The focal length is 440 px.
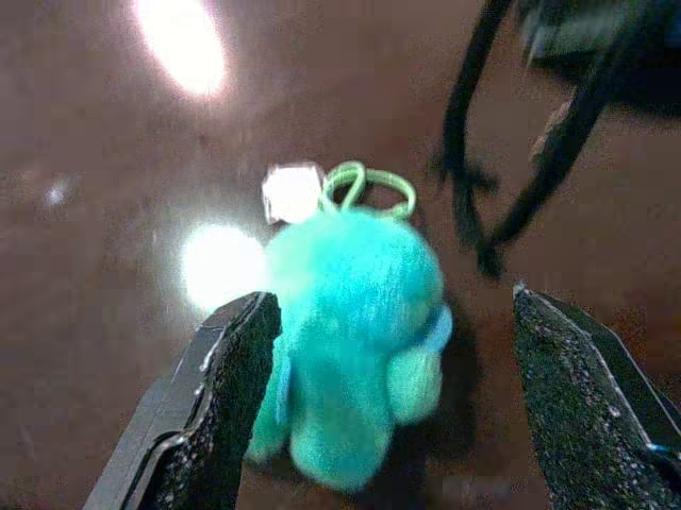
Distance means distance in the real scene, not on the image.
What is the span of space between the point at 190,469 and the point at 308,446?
7.1 centimetres

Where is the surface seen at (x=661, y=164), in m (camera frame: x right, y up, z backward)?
(0.138, 0.038, -0.184)

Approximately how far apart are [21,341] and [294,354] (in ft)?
0.51

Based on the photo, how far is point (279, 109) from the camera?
23.9 centimetres

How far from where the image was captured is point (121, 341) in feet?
0.62

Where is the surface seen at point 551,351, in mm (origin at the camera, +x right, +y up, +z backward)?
(43, -20, -88)

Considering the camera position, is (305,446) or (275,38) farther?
(275,38)

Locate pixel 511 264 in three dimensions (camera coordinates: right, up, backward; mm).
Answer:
(69, -5, -176)

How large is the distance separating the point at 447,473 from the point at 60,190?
0.24 meters

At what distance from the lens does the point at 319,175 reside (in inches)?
8.36

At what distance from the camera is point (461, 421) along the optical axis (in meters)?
0.15

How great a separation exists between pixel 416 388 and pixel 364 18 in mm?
225

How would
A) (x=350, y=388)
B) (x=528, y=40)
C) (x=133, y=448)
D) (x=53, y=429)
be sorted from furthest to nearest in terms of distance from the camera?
1. (x=528, y=40)
2. (x=53, y=429)
3. (x=350, y=388)
4. (x=133, y=448)

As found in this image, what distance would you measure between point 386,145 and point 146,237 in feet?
0.42

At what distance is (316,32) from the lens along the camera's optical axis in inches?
10.29

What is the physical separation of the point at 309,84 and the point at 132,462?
0.22 metres

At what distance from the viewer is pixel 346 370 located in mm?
123

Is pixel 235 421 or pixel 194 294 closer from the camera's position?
pixel 235 421

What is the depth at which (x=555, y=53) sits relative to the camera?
221 millimetres

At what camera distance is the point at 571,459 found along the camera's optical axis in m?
0.08

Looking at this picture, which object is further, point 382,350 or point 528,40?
point 528,40

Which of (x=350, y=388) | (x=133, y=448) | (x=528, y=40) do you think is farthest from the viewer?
(x=528, y=40)

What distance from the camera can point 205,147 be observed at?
0.772 feet
